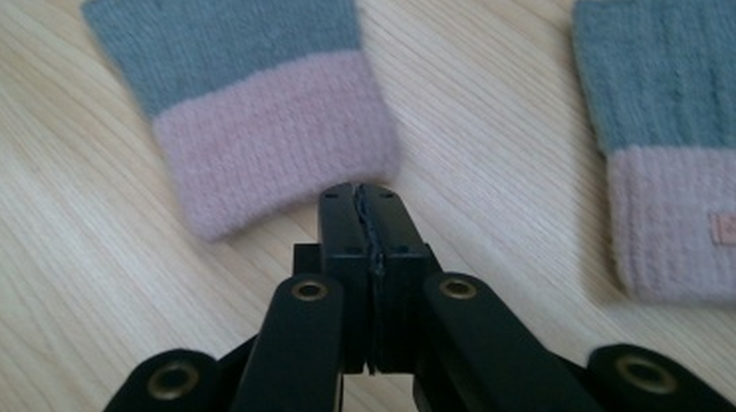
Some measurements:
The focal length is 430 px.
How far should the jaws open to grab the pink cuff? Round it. 6 cm
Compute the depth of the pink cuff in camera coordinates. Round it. 17 cm
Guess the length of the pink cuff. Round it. 9 cm
